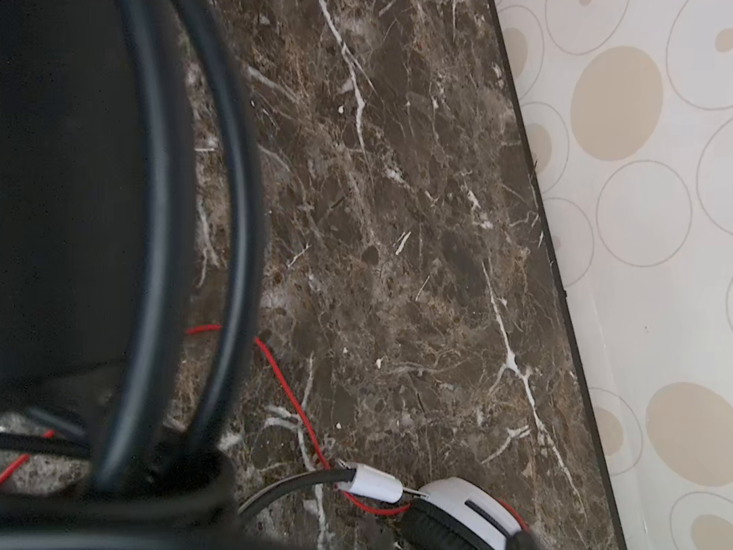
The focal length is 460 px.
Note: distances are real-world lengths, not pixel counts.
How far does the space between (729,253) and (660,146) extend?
11.7 cm

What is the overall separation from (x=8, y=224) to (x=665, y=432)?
55.4 centimetres

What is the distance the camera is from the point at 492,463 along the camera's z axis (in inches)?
16.20

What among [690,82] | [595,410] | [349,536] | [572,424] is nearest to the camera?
[349,536]

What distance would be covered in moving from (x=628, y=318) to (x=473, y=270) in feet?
0.627

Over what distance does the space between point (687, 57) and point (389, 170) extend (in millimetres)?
290

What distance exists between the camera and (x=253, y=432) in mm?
334

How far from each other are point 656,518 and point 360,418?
15.03 inches

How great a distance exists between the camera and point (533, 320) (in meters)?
0.468

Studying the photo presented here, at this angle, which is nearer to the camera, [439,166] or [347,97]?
[347,97]

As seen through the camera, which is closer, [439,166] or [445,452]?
[445,452]

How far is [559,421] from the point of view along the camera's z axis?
457mm

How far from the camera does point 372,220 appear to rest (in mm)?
405

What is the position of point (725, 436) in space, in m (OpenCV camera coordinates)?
(0.354, 0.149, 0.384)

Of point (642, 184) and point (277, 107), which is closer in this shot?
point (277, 107)

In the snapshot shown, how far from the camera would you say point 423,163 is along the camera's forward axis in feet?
1.447

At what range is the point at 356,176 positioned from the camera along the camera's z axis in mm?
407

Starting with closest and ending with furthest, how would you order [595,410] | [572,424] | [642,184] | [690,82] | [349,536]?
[349,536] → [690,82] → [642,184] → [572,424] → [595,410]

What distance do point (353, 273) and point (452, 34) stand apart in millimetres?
278

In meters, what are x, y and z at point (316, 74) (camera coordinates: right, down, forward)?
(-0.037, -0.158, 0.409)

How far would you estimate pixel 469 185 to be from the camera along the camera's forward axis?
18.14 inches

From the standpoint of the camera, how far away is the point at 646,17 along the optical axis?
405mm

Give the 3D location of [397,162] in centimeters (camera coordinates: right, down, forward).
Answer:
(3.3, -9.7, 42.8)
